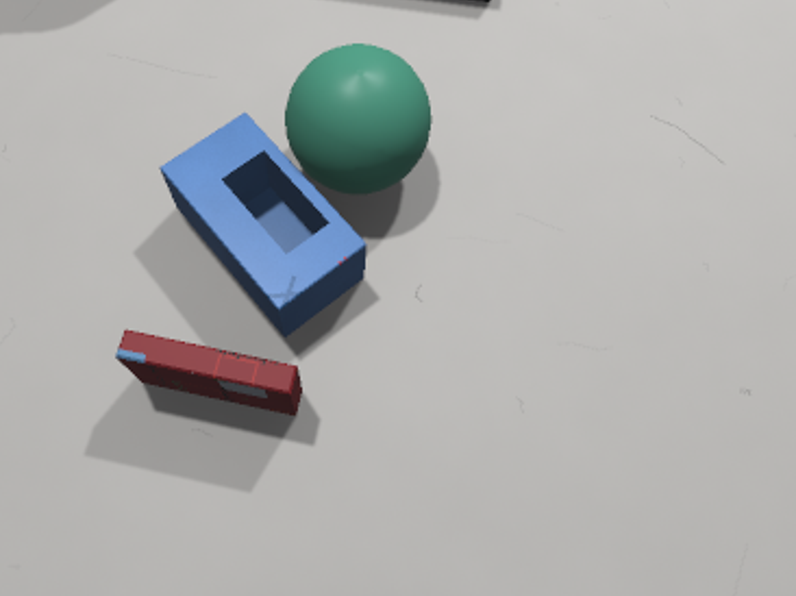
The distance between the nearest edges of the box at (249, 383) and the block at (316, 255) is 2 cm.
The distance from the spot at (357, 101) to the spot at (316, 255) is 6 cm.
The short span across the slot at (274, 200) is 2 cm.
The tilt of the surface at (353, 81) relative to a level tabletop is 8 degrees.
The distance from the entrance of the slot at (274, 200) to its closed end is 3 cm.
